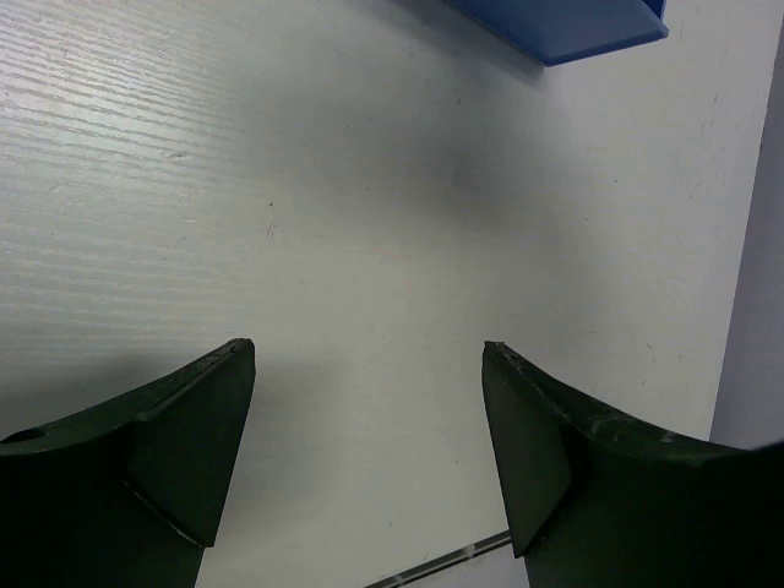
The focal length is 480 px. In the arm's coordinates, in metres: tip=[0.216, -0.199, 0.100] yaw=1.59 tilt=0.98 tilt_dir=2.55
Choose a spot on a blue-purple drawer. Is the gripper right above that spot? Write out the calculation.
Blue-purple drawer: at (576, 25)
Going straight down, the gripper lands at: (245, 316)
Gap right in the picture ≈ 0.177 m
Gap up in the picture ≈ 0.153 m
Picture right, in the arm's axes = (cos(yaw), sin(yaw)) = (cos(1.59), sin(1.59)) = (-0.019, 1.000)
Picture up, in the arm's axes = (-sin(yaw), cos(yaw)) = (-1.000, -0.019)
Move = gap right * picture right + gap up * picture up = 0.177 * (-0.019, 1.000) + 0.153 * (-1.000, -0.019) = (-0.156, 0.174) m
Target = tip + move = (0.216, -0.199) + (-0.156, 0.174) = (0.060, -0.025) m
Length of the move = sqrt((-0.156)^2 + 0.174^2) = 0.234 m
Lined up (within 0.02 m)? 0.234 >= 0.02, so no
